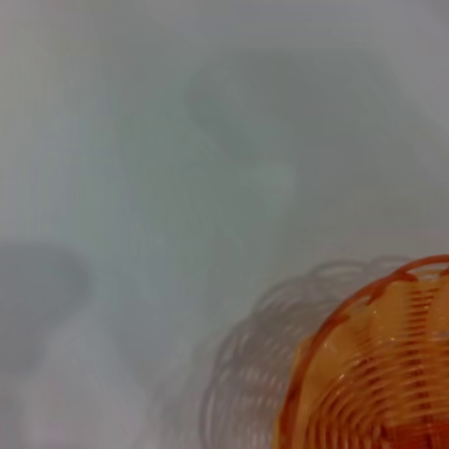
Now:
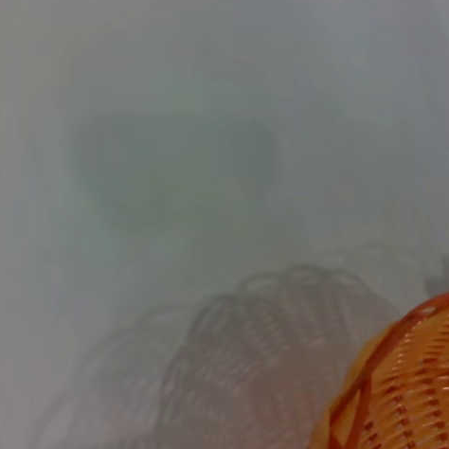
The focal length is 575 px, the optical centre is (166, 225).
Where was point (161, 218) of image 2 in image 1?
[345, 63]
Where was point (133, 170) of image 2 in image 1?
[311, 35]
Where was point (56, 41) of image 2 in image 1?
out of view
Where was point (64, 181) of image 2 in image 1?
[266, 59]
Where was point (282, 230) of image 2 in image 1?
[447, 43]
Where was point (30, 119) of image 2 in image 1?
[227, 23]
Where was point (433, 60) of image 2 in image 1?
out of view
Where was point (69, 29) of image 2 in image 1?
out of view
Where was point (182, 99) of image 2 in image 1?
out of view
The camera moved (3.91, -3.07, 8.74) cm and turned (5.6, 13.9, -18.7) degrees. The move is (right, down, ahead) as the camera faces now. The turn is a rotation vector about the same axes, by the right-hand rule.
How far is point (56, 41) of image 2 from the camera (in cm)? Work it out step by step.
In image 1: out of view, so can't triangulate
Estimated depth ~ 24.9 cm
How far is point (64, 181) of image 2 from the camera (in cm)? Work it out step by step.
In image 1: (266, 59)
Lens distortion: small
With the camera's turn undone = (266, 59) rotated by (-5.6, -13.9, 18.7) degrees = (164, 137)
Shift in x = 164 - 64 = 100 px
Pixels from centre = 164 - 166 = -2 px
Depth = (focal length * move right - pixels from centre * move ahead) / shift = (575 * 3.91 - (-2) * 8.74) / 100 = (2248.25 - (-17.48)) / 100 = 2265.73 / 100 = 22.7 cm
